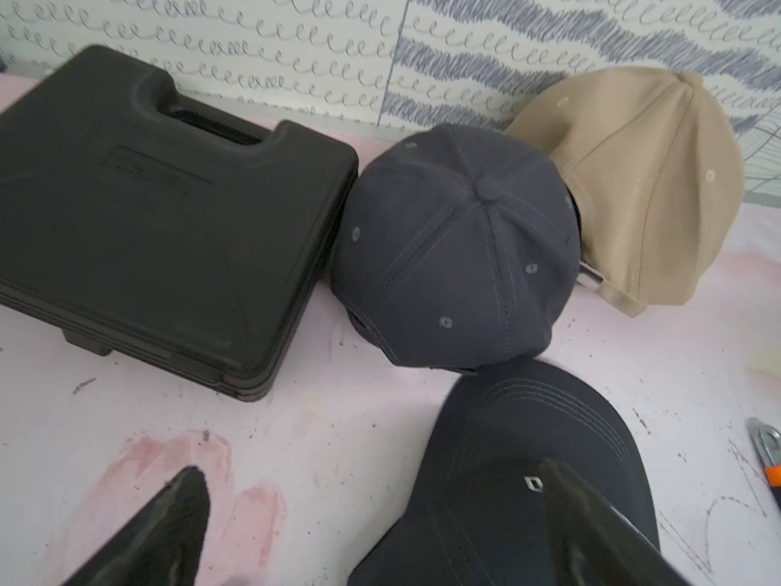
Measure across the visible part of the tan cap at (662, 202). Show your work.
Physical span ≈ 17.2 cm
Opposite edges: (587, 73), (704, 273)
Span in the image = √((704 - 587)² + (273 - 73)²) = 232 px
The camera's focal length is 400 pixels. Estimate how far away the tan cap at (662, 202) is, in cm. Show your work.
Distance = focal length · physical span / span in the image = 400 · 17.2 / 232 = 29.7 cm
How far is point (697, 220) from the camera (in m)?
0.295
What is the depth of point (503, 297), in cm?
23.1
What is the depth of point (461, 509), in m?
0.205
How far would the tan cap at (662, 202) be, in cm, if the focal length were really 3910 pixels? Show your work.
Distance = focal length · physical span / span in the image = 3910 · 17.2 / 232 = 289.9 cm
